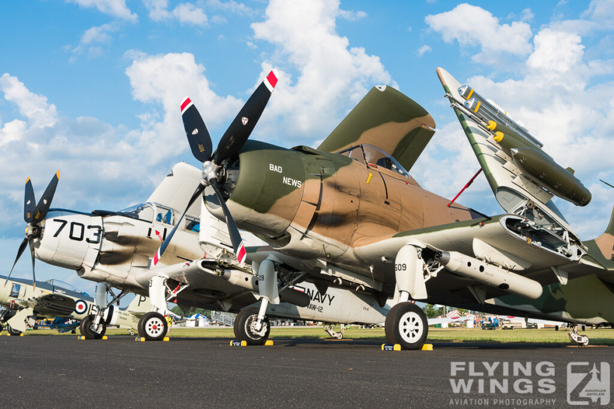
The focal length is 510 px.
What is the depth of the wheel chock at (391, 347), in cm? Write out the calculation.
Opposite edges: (381, 347), (401, 347)
Actual span ≈ 35.2 cm
Apparent span = 401 - 381 = 20 px
Depth = focal length × actual span / apparent span = 510 × 35.2 / 20 = 897.6 cm
